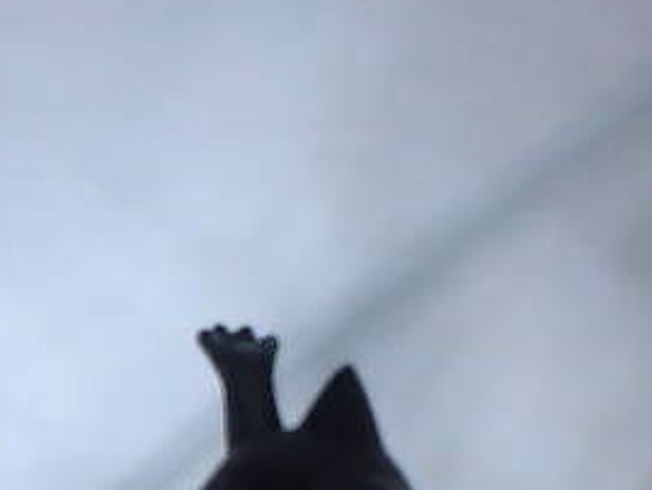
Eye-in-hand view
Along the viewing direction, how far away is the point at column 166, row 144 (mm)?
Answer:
150 millimetres
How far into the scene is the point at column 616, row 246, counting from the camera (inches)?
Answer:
4.9 inches
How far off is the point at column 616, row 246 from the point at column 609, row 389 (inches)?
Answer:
0.7 inches
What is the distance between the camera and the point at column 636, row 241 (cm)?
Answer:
12.4 centimetres
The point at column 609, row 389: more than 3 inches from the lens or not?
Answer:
yes
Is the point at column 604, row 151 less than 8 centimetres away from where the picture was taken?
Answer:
no
